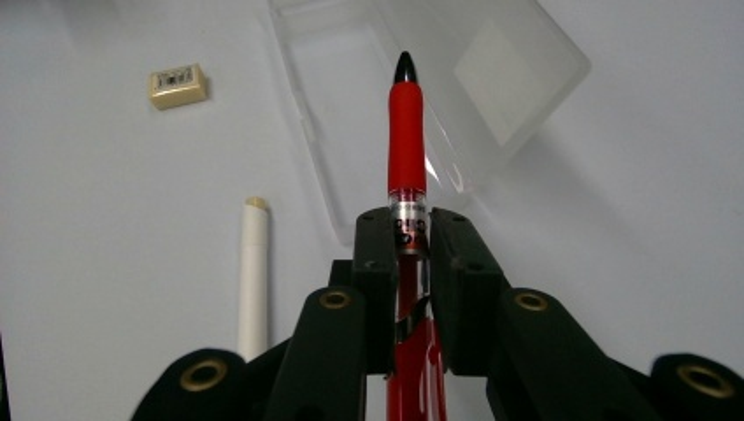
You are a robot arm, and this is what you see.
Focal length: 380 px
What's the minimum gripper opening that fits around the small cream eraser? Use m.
0.024m
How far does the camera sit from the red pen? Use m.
0.081m
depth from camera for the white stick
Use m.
0.190m
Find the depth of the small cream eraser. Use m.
0.240m
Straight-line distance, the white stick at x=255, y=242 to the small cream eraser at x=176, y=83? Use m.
0.127m
